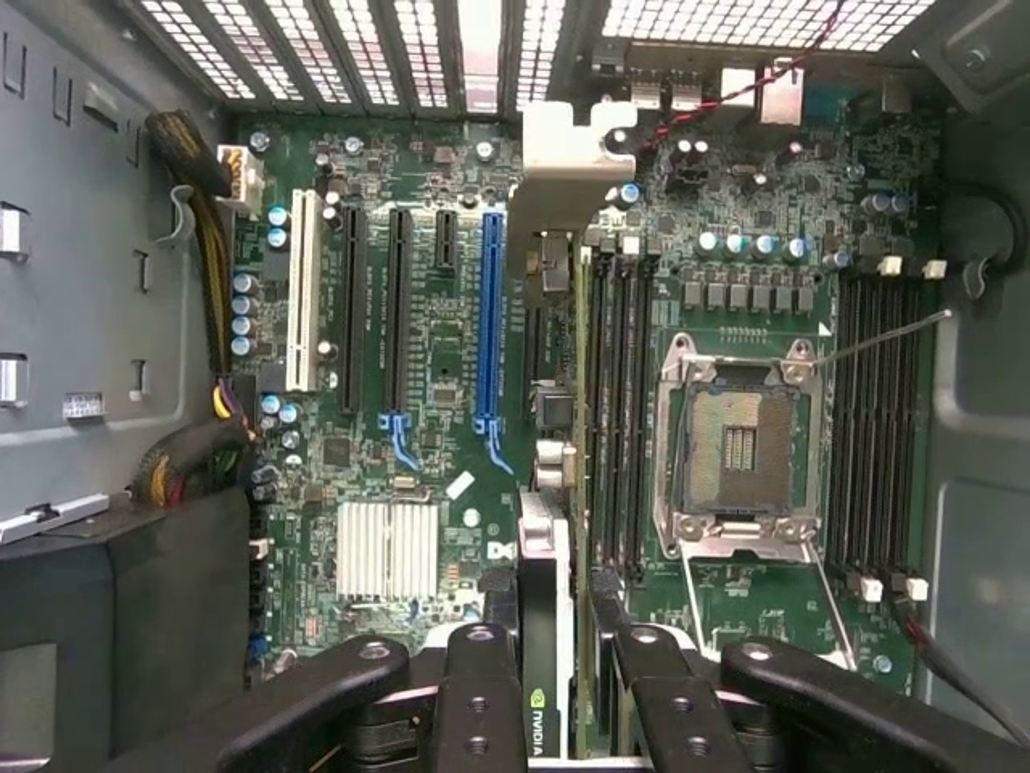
If the open CPU socket at (733, 425) is dragged toward the white heatsink at (388, 549), which side of the open CPU socket at (733, 425) leads, right or left? left
Trimming the picture strip by strip from its bottom, does the open CPU socket at (733, 425) survive longer than the white heatsink at (388, 549)? yes
To bring the gpu at (547, 533) into the middle of the view after focusing on the open CPU socket at (733, 425), should I tell the operator to pan left or right? left
